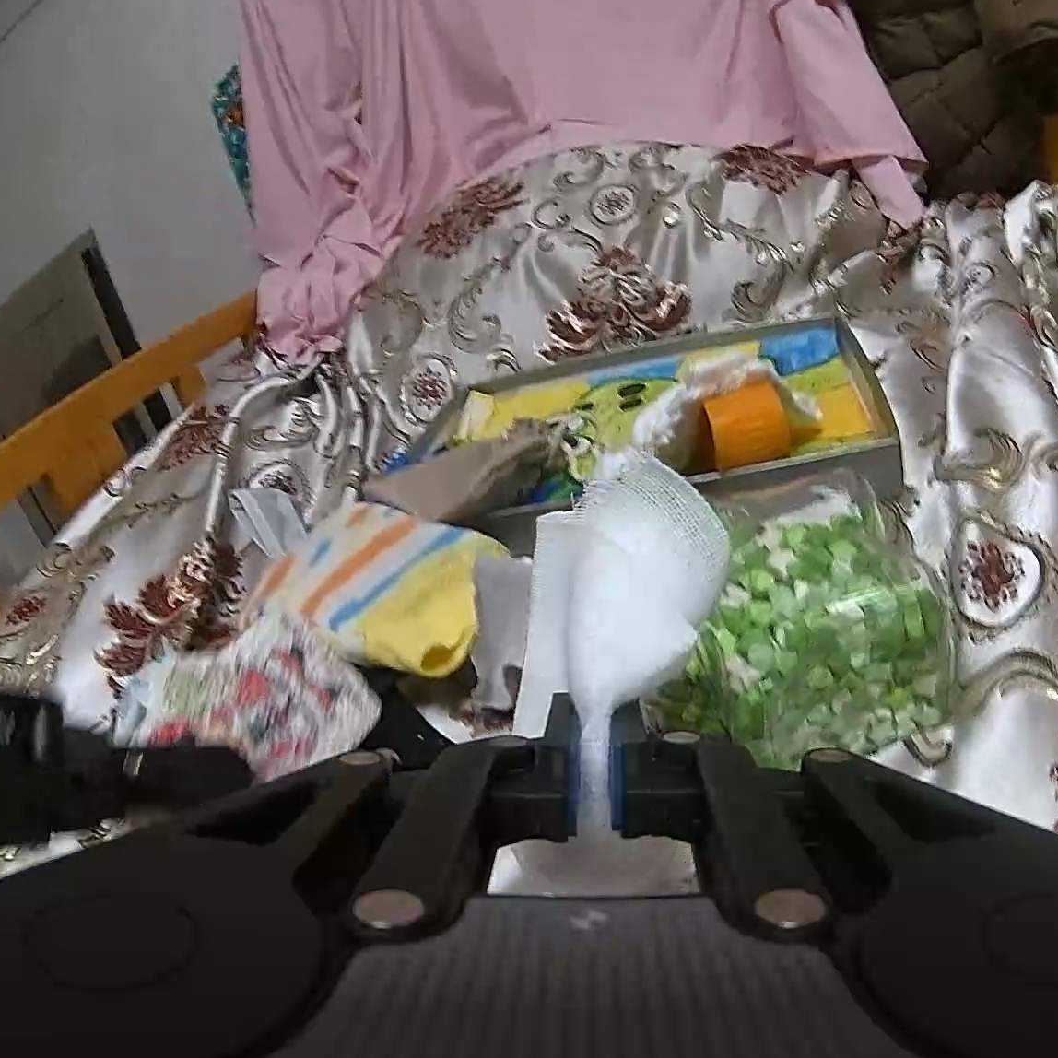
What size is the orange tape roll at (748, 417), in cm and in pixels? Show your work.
Real span: about 4.0 cm
Edge pixels: (738, 389), (753, 463)
Span in pixels = sqrt((753 - 738)^2 + (463 - 389)^2) = 76 px
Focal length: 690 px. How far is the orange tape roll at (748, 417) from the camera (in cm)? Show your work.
Distance = focal length * real span / span in pixels = 690 * 4.0 / 76 = 36.3 cm
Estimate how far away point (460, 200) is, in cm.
82.2
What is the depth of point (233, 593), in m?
0.435
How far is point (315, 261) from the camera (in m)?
0.947
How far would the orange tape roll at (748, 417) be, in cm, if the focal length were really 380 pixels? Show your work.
Distance = focal length * real span / span in pixels = 380 * 4.0 / 76 = 20.0 cm
